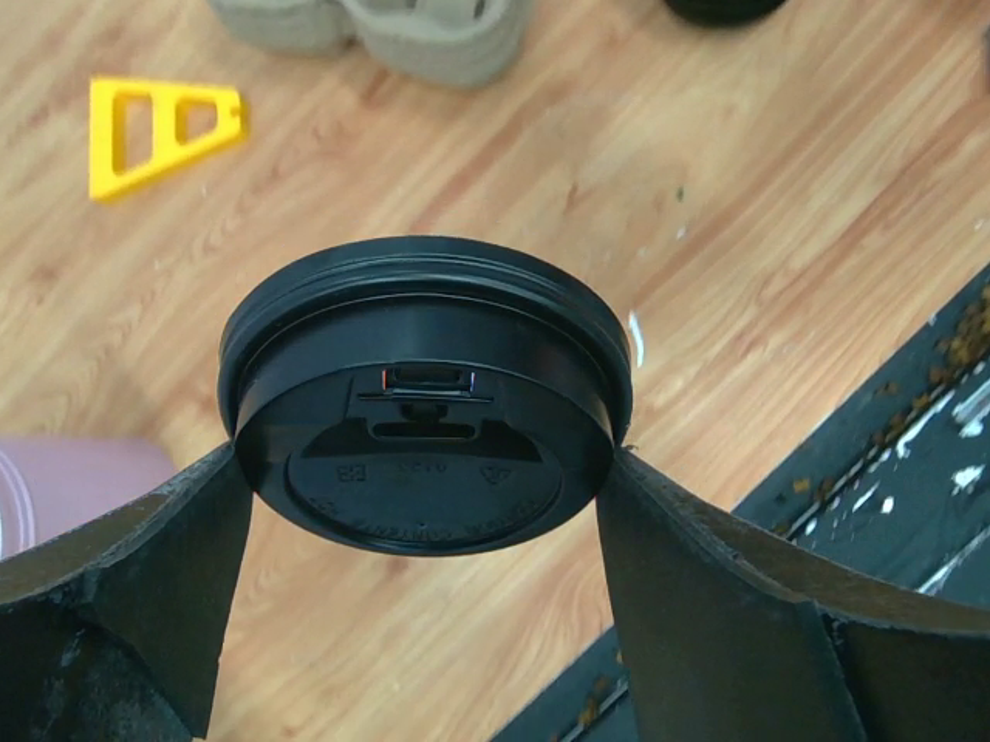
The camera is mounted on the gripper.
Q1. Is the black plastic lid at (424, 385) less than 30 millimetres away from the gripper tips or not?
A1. nope

